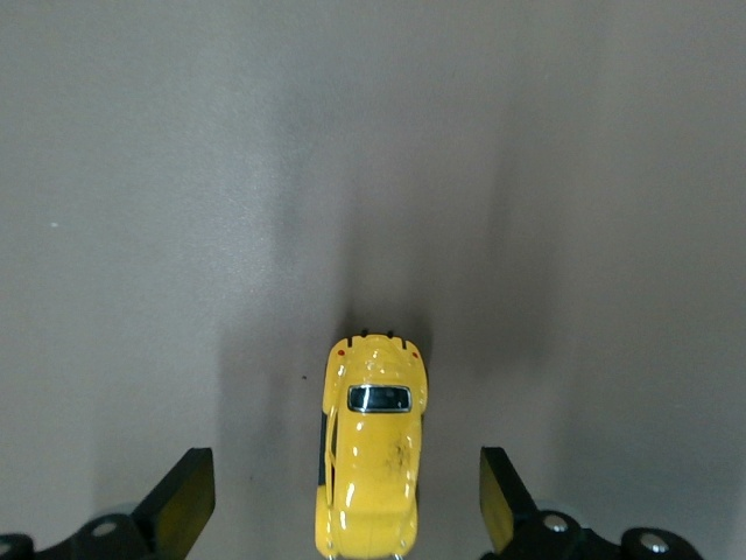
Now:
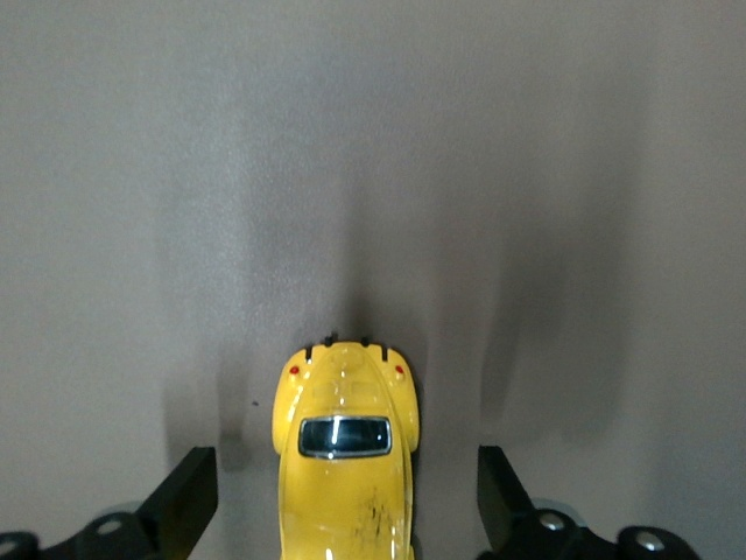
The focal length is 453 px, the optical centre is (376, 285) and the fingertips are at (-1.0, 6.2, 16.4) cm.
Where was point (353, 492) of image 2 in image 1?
[386, 435]
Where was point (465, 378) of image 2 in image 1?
[458, 365]
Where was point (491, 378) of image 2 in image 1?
[476, 366]
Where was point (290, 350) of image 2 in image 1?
[334, 339]
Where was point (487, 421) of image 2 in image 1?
[471, 399]
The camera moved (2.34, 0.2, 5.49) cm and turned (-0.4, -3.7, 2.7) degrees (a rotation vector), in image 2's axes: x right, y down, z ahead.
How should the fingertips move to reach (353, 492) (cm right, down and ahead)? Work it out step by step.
Same point in image 1: (386, 435)
Lens distortion: small
With the camera's turn undone = (386, 435) rotated by (0.4, 3.7, -2.7) degrees = (422, 431)
Disparity in x = 422 - 353 = 69 px
Pixels from centre = 422 - 376 = 46 px
Depth = (focal length * move right - pixels from centre * move ahead) / disparity = (453 * 2.34 - 46 * 5.49) / 69 = (1060.02 - 252.54) / 69 = 807.48 / 69 = 11.7 cm
Right of the camera = (x - centre x) * depth / focal length = (353 - 376) * 11.7 / 453 = -0.6 cm
Down from the camera = (y - centre y) * depth / focal length = (492 - 285) * 11.7 / 453 = 5.3 cm
From the fingertips = (right, down, depth) - fingertips = (-0.6, 5.3, 11.7) - (-1.0, 6.2, 16.4) = (0.4, -0.9, -4.7) cm
Between the fingers? maybe
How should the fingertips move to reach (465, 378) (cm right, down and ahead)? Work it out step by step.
Same point in image 1: (458, 365)
Lens distortion: small
With the camera's turn undone = (458, 365) rotated by (0.4, 3.7, -2.7) degrees = (492, 358)
Disparity in x = 492 - 465 = 27 px
Pixels from centre = 492 - 376 = 116 px
Depth = (focal length * move right - pixels from centre * move ahead) / disparity = (453 * 2.34 - 116 * 5.49) / 27 = (1060.02 - 636.84) / 27 = 423.18 / 27 = 15.7 cm
Right of the camera = (x - centre x) * depth / focal length = (465 - 376) * 15.7 / 453 = 3.1 cm
Down from the camera = (y - centre y) * depth / focal length = (378 - 285) * 15.7 / 453 = 3.2 cm
From the fingertips = (right, down, depth) - fingertips = (3.1, 3.2, 15.7) - (-1.0, 6.2, 16.4) = (4.1, -3.0, -0.7) cm
Between the fingers? no
